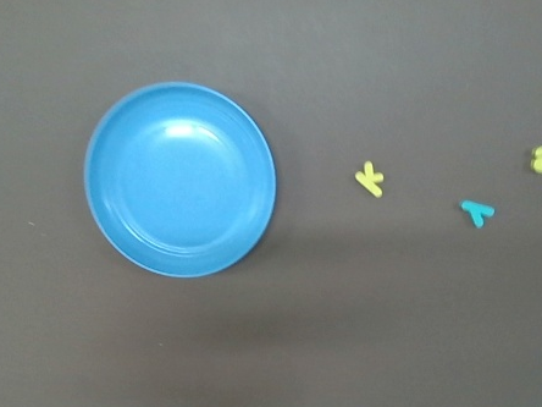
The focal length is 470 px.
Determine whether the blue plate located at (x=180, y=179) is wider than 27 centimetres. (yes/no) No.
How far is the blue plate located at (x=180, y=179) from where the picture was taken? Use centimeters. 50.2 centimetres.
